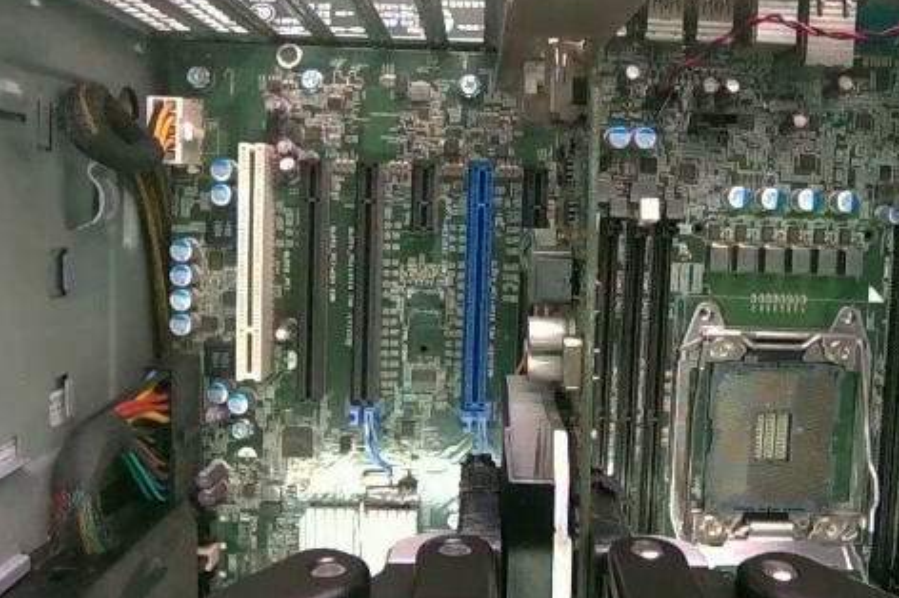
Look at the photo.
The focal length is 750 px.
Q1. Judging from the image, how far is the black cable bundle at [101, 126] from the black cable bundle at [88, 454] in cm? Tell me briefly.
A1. The distance is about 9.7 cm.

